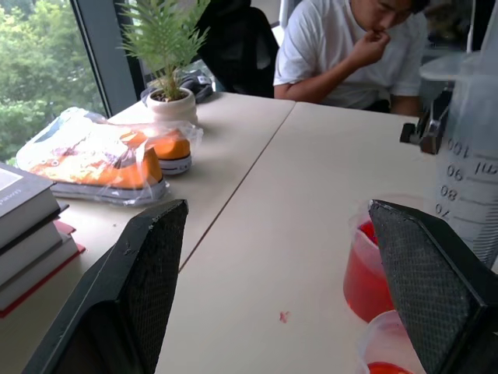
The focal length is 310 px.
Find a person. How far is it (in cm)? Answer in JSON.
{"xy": [350, 47], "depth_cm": 93.2}
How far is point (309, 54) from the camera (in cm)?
94.6
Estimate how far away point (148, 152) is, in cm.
43.0
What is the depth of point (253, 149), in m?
0.575
